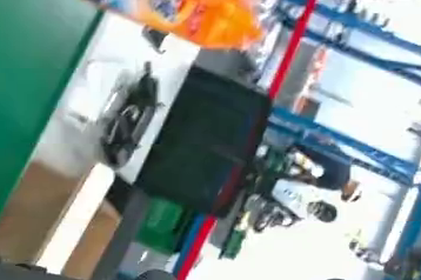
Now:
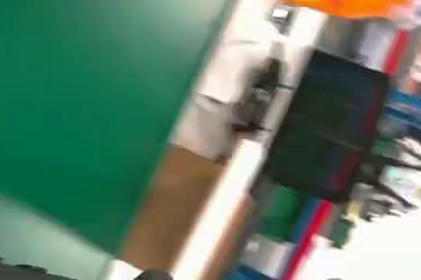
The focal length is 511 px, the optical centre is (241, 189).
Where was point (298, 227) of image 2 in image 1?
[186, 238]
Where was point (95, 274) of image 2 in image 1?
out of view
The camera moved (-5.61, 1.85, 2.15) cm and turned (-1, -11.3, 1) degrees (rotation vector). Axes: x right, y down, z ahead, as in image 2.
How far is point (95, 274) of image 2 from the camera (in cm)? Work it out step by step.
Match in image 1: out of view, so can't triangulate
Estimated depth ~ 77.7 cm
